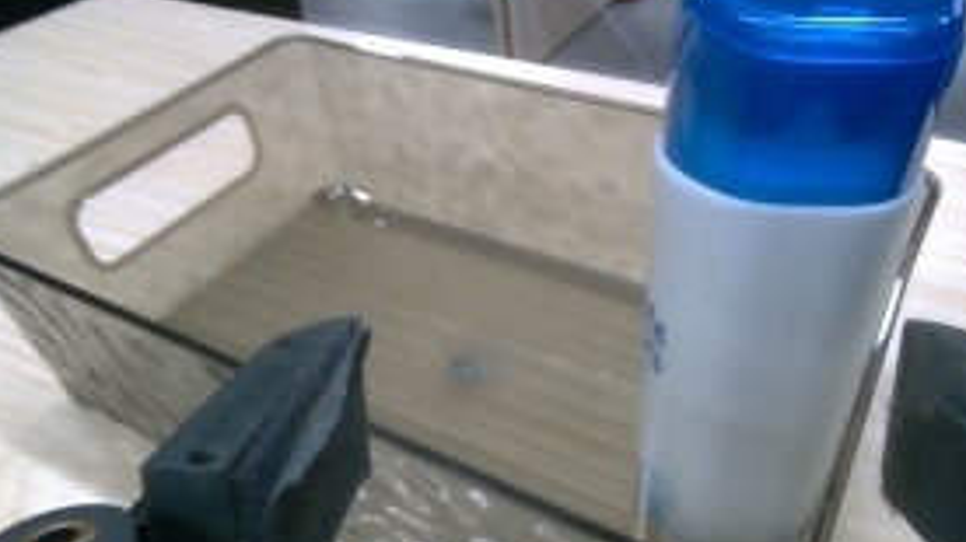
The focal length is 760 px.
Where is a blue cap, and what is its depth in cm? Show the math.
Location: (820, 1)
Endpoints: (678, 46), (949, 77)
Size in pixels = √((949 - 678)² + (77 - 46)²) = 273 px
Real size ≈ 3.1 cm
Depth = focal length · real size / size in pixels = 760 · 3.1 / 273 = 8.6 cm
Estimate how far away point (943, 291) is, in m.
0.301
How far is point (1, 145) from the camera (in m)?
0.414
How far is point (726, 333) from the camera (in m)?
0.102
